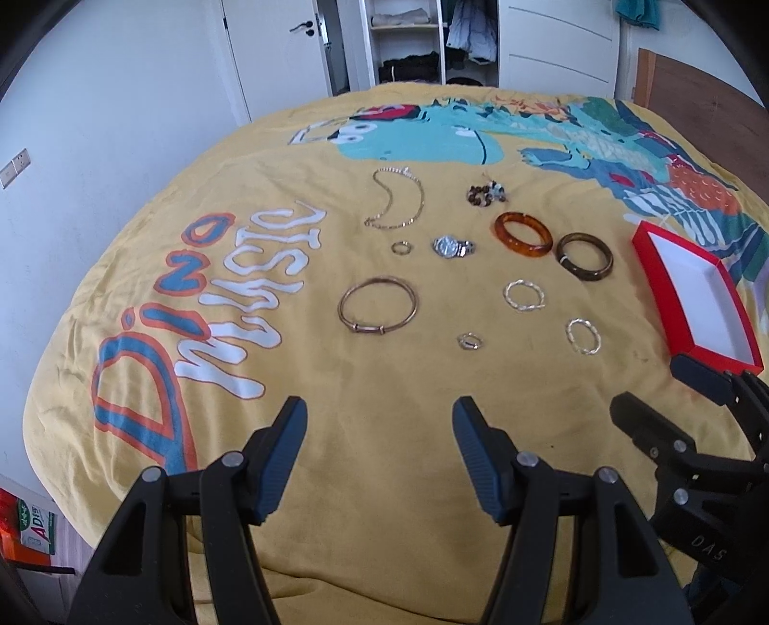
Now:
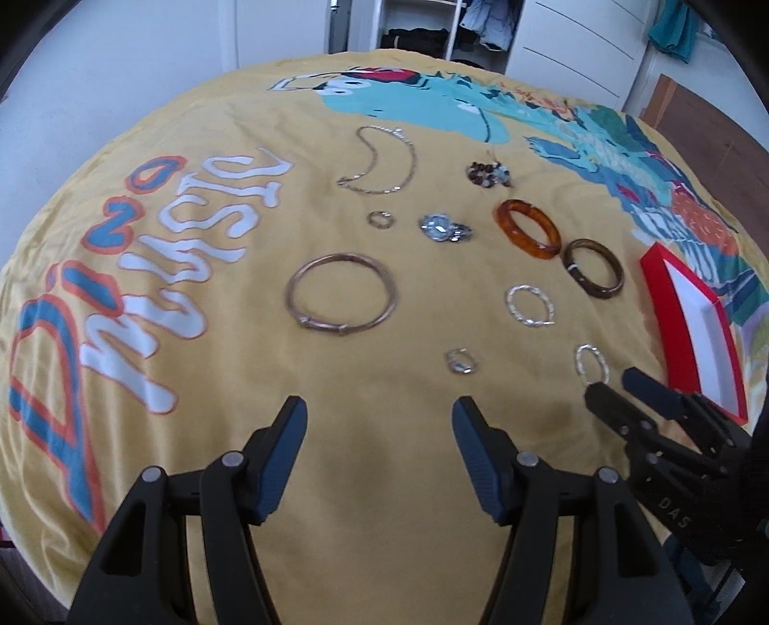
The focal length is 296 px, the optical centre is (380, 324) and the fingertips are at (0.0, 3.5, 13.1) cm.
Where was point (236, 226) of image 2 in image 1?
[292, 266]
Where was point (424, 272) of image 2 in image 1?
[438, 282]
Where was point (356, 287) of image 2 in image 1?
[388, 300]
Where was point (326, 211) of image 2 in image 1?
[358, 247]
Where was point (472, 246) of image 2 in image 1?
[475, 257]
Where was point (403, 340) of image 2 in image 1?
[425, 331]
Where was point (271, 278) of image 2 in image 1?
[326, 301]
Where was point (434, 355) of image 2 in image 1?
[449, 339]
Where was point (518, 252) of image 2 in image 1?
[514, 255]
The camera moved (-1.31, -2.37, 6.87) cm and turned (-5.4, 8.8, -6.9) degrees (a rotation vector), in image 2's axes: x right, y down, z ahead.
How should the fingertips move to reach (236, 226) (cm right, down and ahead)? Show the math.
In image 1: (292, 266)
Lens distortion: too large to triangulate
Depth ≈ 20.9 cm
Right of the camera ≈ -11.6 cm
Down from the camera ≈ -7.9 cm
Offset = (right, down, depth) - fingertips = (-11.6, -7.9, 20.9) - (0.0, 3.5, 13.1) = (-11.6, -11.4, 7.8) cm
Would the fingertips close on that exact spot? no
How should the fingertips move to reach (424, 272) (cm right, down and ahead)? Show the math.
In image 1: (438, 282)
Lens distortion: small
With the camera's turn undone = (438, 282) rotated by (5.4, -8.8, 6.9) degrees = (399, 259)
Parallax in x = 399 - 424 = -25 px
Pixels from centre = 399 - 380 = 19 px
Depth = (focal length × move right - pixels from centre × move ahead) / parallax = (296 × (-1.31) - 19 × 6.87) / (-25) = (-387.76 - 130.53) / (-25) = -518.29 / (-25) = 20.7 cm
Right of the camera = (x - centre x) × depth / focal length = (424 - 380) × 20.7 / 296 = 3.1 cm
Down from the camera = (y - centre y) × depth / focal length = (272 - 324) × 20.7 / 296 = -3.6 cm
Offset = (right, down, depth) - fingertips = (3.1, -3.6, 20.7) - (0.0, 3.5, 13.1) = (3.1, -7.1, 7.6) cm
Would the fingertips close on that exact spot? no
